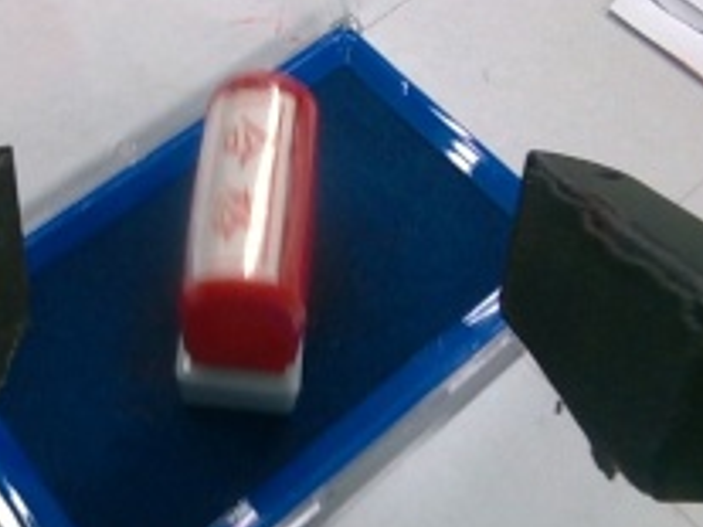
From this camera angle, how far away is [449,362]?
6.32 inches

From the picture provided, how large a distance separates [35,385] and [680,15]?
203 millimetres

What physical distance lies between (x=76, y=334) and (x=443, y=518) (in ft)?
0.286

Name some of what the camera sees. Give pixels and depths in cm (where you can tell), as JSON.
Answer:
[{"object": "red stamp", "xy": [246, 239]}, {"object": "tray", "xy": [382, 270], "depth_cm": 16.8}]

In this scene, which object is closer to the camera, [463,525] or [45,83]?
[463,525]

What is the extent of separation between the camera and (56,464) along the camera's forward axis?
0.453 feet

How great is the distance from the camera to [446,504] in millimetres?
163

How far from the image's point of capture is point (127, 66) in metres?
0.198

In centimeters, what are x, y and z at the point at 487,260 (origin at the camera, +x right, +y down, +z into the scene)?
(2.9, -0.1, 17.3)

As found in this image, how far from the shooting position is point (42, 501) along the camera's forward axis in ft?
0.441

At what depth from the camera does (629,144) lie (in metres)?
0.211

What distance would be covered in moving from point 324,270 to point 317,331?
15mm

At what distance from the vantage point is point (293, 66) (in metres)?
0.184

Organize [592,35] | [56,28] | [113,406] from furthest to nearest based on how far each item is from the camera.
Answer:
[592,35]
[56,28]
[113,406]

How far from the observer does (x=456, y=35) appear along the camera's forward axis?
0.718 ft

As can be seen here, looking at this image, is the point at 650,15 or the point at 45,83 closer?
the point at 45,83

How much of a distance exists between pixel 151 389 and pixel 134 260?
3.0 cm

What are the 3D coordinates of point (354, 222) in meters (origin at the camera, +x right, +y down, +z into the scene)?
(0.000, -0.009, 0.172)
